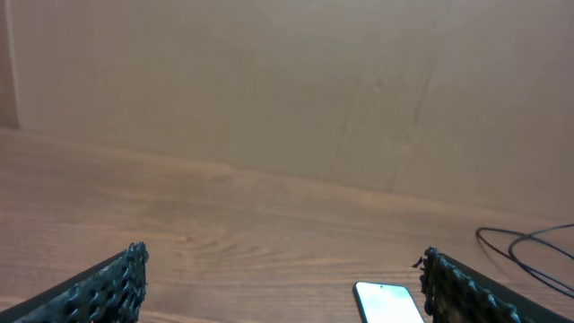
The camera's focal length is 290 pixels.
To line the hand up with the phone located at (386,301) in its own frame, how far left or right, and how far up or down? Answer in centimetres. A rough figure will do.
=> right: 12 cm; down: 24 cm
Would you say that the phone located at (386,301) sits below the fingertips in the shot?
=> yes
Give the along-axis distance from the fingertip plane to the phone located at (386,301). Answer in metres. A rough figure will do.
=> 0.18 m
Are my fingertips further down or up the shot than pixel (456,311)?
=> up
